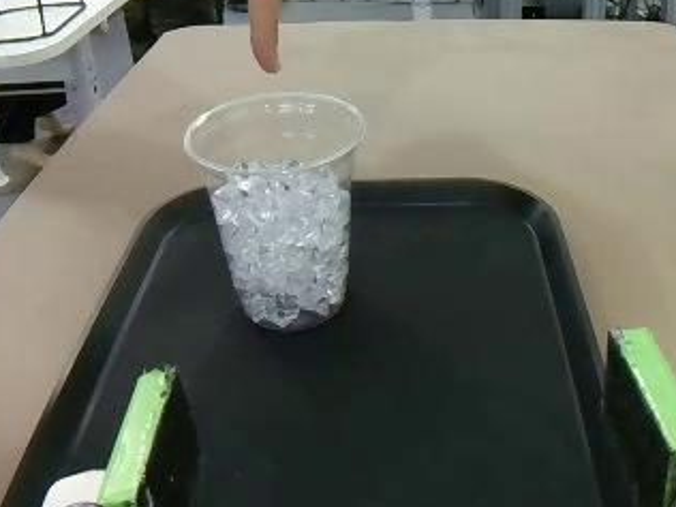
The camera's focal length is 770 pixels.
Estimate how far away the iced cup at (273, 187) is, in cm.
42.0
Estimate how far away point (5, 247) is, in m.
0.481
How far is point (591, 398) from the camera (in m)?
0.346
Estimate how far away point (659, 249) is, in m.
0.469
